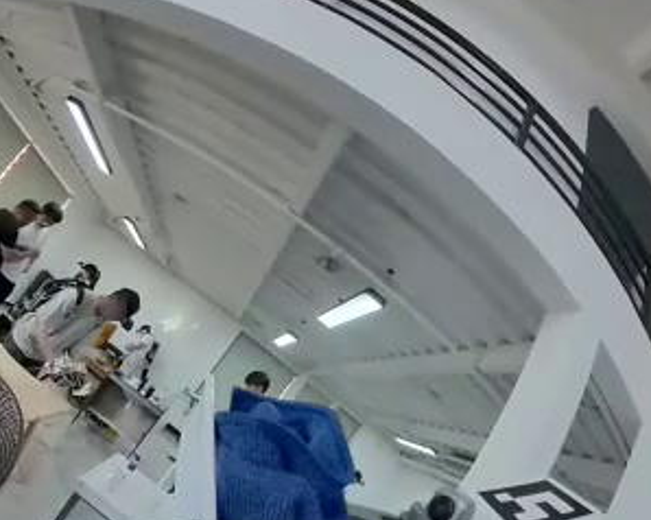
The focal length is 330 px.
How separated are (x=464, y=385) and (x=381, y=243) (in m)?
1.97

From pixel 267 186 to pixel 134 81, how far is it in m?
1.41

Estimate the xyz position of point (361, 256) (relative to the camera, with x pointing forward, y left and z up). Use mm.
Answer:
(2936, -299, 29)

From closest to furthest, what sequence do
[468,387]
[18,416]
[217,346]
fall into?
[18,416]
[468,387]
[217,346]

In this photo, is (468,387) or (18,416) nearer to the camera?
(18,416)

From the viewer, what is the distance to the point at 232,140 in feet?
8.41

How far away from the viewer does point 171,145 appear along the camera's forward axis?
299.8 centimetres

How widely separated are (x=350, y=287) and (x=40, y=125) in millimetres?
4849

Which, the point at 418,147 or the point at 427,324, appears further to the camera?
the point at 427,324

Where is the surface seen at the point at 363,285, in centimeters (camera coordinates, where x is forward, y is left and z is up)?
(321.3, -35.4, -22.5)

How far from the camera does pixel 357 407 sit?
530.5cm

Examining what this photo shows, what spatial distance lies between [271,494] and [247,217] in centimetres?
343.7

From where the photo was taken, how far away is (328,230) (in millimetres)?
2908

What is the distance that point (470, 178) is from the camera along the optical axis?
1.52m

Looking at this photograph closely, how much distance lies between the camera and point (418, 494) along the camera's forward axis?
4.88m

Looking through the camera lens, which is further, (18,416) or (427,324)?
(427,324)

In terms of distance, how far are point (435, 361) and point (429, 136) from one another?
237.3 centimetres

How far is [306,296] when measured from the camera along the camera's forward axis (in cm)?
422.7

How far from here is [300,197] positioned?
2391 mm

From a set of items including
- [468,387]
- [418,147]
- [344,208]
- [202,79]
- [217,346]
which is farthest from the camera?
[217,346]

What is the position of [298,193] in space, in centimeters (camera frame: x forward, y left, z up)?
(238.3, 17.6, 45.8)

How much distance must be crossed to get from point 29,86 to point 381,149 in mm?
4331

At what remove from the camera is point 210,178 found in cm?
316.6
